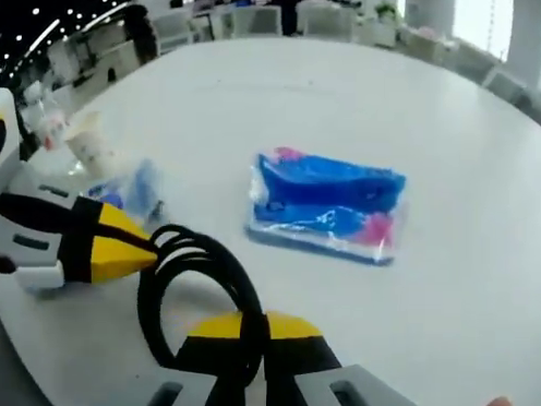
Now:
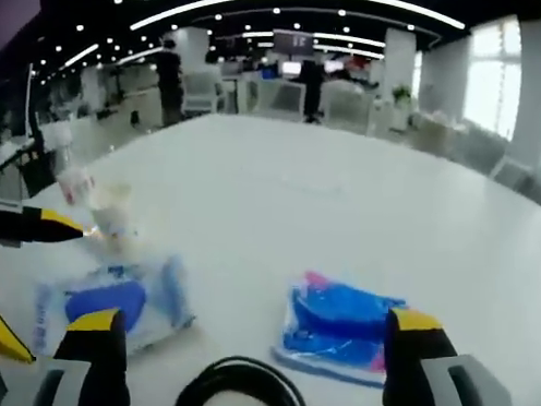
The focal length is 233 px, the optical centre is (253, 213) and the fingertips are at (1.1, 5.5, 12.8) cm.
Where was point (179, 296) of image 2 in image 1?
[149, 190]
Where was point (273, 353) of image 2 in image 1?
[246, 229]
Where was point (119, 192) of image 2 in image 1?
[90, 119]
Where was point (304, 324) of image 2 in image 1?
[275, 193]
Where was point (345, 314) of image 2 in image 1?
[321, 177]
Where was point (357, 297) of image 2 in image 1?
[334, 166]
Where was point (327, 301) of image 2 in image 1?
[300, 168]
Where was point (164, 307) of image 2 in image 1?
[137, 207]
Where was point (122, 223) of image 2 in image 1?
[97, 145]
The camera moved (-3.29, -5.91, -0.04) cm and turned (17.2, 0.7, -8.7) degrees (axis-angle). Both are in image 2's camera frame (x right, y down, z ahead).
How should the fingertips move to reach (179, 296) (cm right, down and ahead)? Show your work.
Same point in image 1: (149, 190)
Lens distortion: too large to triangulate
Depth by eye ≈ 20.7 cm
Right of the camera ≈ -7.1 cm
Down from the camera ≈ 8.0 cm
Offset = (right, down, depth) - fingertips = (-7.1, 8.0, 20.7) - (1.1, 5.5, 12.8) = (-8.2, 2.5, 7.9) cm
Between the fingers? no
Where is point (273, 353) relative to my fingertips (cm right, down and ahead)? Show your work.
Same point in image 1: (246, 229)
Lens distortion: too large to triangulate
Depth by eye ≈ 18.9 cm
Right of the camera ≈ 1.9 cm
Down from the camera ≈ 13.0 cm
Offset = (right, down, depth) - fingertips = (1.9, 13.0, 18.9) - (1.1, 5.5, 12.8) = (0.8, 7.5, 6.1) cm
Between the fingers? no
